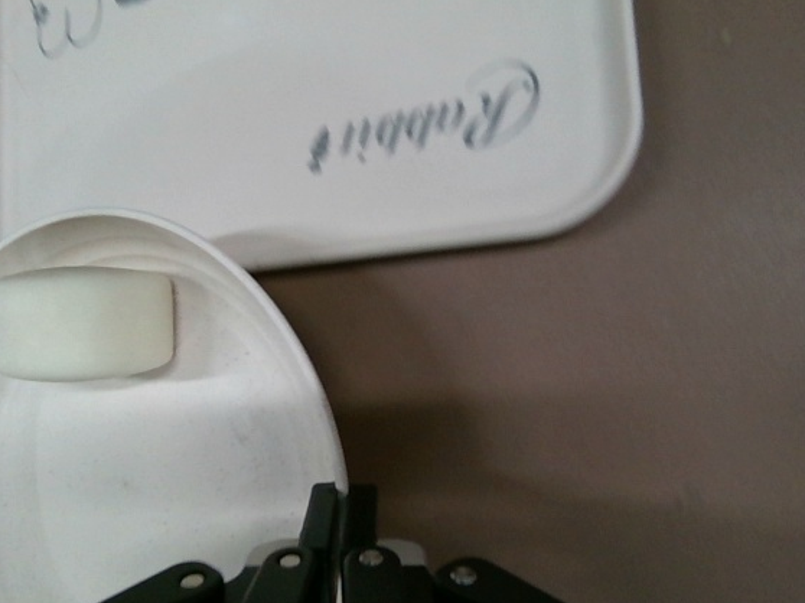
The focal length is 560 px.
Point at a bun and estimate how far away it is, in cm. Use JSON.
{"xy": [80, 326], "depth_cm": 17.8}
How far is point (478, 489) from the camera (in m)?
0.187
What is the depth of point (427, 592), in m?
0.113
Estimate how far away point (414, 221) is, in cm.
19.4
